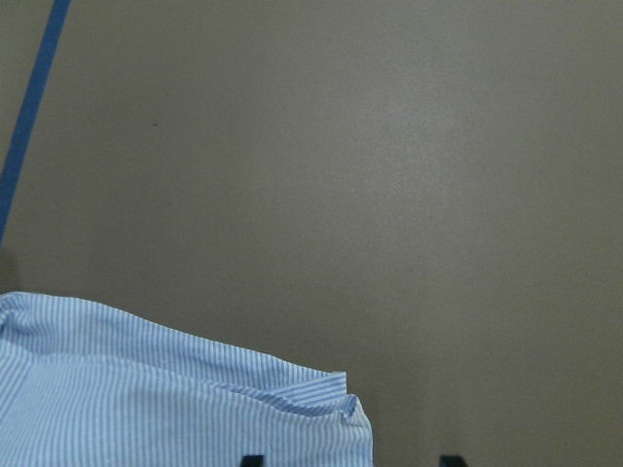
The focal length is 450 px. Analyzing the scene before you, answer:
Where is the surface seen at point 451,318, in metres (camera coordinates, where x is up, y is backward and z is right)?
(-0.047, -0.242, 0.074)

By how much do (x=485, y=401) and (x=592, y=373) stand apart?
0.201ft

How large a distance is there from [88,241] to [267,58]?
15.2 cm

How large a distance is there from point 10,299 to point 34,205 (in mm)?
52

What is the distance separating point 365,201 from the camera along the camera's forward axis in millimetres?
258

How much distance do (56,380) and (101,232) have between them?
0.078 m

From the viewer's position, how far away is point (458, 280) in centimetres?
24.8

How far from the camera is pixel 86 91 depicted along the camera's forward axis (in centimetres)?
26.8

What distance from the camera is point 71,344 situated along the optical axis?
0.224 metres

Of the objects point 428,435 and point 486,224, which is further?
point 486,224

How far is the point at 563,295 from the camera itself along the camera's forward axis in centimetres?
24.9

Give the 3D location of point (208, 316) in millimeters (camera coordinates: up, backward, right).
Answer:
(-44, -235, -54)

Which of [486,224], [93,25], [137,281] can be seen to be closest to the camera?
[137,281]

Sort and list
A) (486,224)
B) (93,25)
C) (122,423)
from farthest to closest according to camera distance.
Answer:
(93,25) > (486,224) > (122,423)

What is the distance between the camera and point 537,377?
23.6 centimetres

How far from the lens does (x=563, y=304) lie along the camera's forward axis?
24.8 centimetres

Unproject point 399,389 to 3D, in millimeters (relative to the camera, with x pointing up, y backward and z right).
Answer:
(-81, -230, 44)

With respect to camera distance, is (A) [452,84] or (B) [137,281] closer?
(B) [137,281]

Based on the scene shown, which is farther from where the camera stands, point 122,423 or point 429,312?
point 429,312

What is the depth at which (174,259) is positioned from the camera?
24.2cm

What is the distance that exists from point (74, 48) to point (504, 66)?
271 millimetres

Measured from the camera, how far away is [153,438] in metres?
0.209

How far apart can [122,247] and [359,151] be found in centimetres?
14.4
